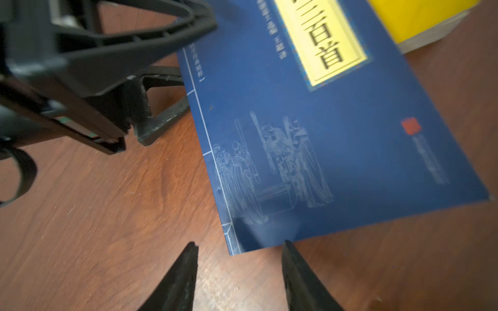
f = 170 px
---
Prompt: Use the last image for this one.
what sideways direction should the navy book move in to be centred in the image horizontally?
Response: left

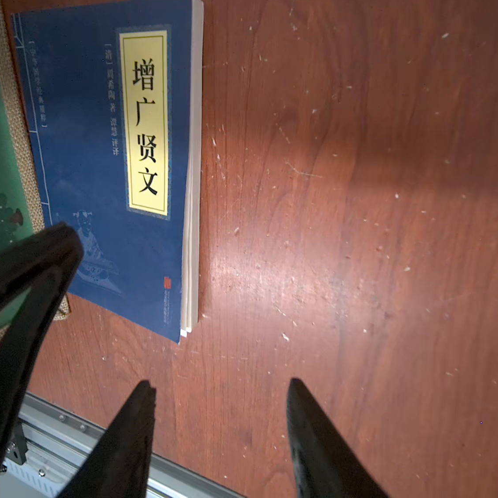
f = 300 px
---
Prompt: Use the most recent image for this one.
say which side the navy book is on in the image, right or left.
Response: left

